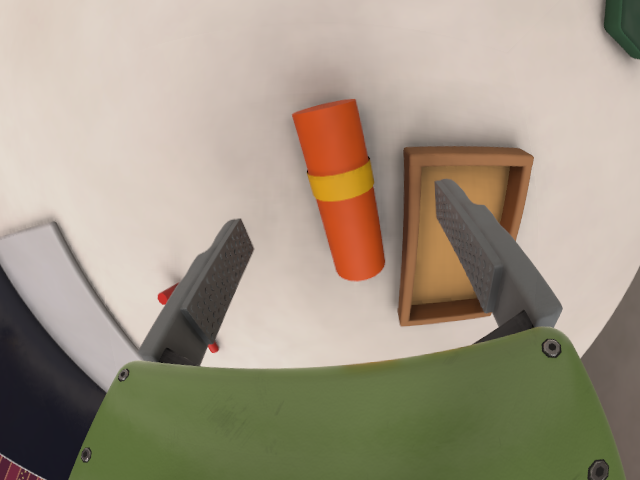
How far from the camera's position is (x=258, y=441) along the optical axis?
0.119 ft

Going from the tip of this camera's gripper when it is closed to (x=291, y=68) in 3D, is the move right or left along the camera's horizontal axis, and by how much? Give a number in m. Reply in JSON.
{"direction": "left", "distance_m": 0.026}

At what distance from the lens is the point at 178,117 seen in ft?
0.533

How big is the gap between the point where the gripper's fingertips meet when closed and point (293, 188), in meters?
0.055

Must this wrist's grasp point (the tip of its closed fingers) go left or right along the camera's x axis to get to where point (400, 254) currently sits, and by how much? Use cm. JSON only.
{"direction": "right", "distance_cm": 5.4}

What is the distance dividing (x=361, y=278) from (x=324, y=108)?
108 mm

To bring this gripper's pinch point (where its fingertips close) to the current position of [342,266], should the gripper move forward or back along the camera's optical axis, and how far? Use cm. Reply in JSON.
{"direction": "forward", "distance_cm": 3.5}

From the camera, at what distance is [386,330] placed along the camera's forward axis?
26.2cm

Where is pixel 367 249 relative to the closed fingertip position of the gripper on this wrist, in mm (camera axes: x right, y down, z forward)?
(20, 18, 24)

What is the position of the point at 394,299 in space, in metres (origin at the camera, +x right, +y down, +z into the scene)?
(0.066, 0.053, 0.238)

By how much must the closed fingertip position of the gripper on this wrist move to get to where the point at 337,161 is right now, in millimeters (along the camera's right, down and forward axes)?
(0, -28, -6)

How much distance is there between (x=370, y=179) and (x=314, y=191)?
0.033 meters

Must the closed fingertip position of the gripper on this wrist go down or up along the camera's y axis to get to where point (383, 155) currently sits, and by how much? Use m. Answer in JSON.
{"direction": "up", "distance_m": 0.042}

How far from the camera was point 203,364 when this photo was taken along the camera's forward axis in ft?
1.105

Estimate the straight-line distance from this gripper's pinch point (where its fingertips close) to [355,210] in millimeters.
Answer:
15

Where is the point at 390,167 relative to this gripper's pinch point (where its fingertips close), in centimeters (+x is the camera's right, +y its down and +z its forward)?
(3.7, -3.5, 2.8)

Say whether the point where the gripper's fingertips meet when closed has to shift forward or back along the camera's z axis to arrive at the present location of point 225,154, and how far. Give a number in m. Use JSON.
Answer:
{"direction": "forward", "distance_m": 0.031}

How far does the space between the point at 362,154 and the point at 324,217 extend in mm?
44

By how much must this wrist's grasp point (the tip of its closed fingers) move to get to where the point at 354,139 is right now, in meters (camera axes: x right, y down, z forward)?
(0.008, -0.040, -0.009)

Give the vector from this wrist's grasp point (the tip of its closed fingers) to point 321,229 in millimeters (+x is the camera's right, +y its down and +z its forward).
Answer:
(-8, 4, 58)
